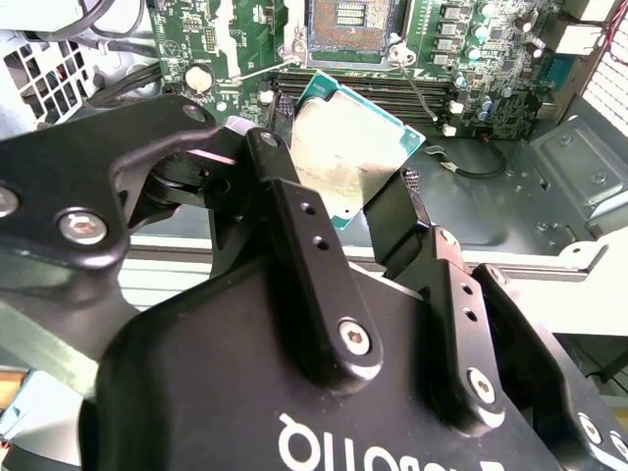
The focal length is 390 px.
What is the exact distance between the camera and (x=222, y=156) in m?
0.110

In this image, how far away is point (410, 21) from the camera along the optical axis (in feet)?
0.885

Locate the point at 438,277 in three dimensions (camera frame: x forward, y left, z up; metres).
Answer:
(0.105, -0.034, -0.012)

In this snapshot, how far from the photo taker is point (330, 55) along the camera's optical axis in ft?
0.947

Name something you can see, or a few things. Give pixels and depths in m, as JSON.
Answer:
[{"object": "cpu", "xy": [345, 151], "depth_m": 0.146}]

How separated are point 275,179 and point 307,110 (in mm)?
51

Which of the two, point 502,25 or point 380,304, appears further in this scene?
point 502,25

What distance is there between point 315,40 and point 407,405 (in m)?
0.271

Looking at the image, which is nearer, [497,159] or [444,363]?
[444,363]

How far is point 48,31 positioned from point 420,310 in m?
0.250

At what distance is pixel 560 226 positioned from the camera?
0.233 m

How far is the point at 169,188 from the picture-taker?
0.363 ft

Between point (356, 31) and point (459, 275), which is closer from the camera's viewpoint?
point (459, 275)

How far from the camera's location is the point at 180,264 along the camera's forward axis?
0.778 feet

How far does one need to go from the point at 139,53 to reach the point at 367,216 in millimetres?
257

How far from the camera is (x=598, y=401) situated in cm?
9.8

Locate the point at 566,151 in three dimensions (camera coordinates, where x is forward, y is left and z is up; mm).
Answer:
(257, -170, 55)

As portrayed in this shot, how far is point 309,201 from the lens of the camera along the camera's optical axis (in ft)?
0.314
